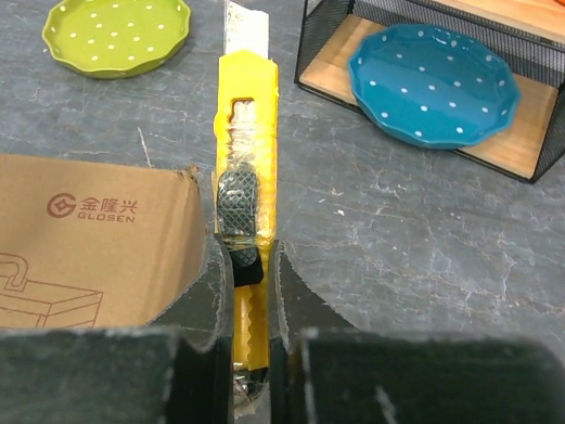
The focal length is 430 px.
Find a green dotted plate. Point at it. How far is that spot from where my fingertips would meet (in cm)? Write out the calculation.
Where the fingertips would meet: at (254, 249), depth ≈ 14.9 cm
Green dotted plate: at (116, 28), depth ≈ 58.6 cm
Forward = object depth − fingertip depth = 58.6 − 14.9 = 43.7 cm
Right of the fingertips ≈ -19.8 cm
Down from the fingertips ≈ -24.5 cm
Distance = √(forward² + right² + down²) = √(43.7² + (-19.8)² + (-24.5)²) = 53.9 cm
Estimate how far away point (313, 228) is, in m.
0.43
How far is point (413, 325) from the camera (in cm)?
38.2
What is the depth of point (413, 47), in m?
0.55
